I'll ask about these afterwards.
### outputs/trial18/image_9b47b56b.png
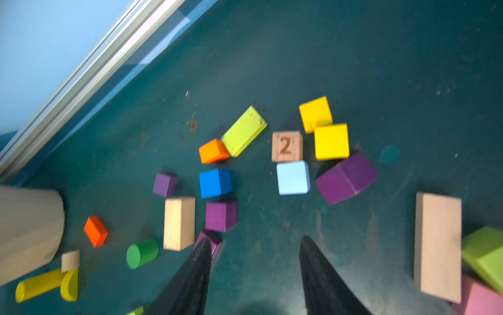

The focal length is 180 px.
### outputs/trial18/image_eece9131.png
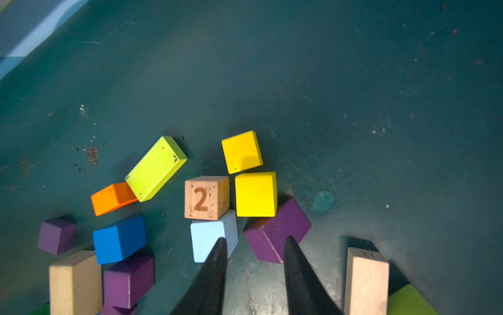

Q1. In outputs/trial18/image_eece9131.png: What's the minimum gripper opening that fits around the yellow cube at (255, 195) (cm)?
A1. 3.2

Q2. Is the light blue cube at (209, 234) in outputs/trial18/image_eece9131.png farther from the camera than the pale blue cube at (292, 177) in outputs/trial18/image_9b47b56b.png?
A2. No

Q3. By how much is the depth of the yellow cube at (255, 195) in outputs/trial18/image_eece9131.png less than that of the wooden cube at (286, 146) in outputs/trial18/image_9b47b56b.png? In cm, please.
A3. 5.5

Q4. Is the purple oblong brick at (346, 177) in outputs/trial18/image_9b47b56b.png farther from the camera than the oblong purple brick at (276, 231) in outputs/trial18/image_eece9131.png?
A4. Yes

